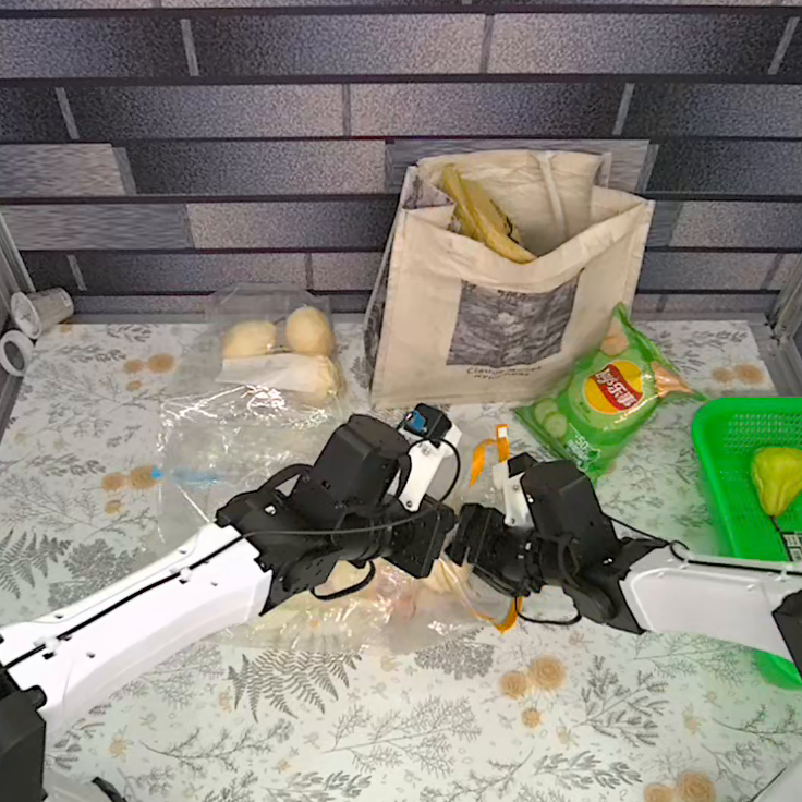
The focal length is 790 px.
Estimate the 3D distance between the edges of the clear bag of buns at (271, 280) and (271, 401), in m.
0.232
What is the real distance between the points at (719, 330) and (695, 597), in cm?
72.2
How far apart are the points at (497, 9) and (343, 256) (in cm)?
41.0
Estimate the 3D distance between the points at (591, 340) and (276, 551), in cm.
63.1
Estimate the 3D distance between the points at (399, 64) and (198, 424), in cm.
52.8
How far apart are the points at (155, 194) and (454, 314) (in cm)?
45.9
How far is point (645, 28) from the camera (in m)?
0.934
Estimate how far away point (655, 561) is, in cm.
67.4
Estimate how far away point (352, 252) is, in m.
1.186
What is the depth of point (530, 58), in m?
0.966
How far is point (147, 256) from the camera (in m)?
1.190
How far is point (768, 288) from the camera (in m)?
1.244
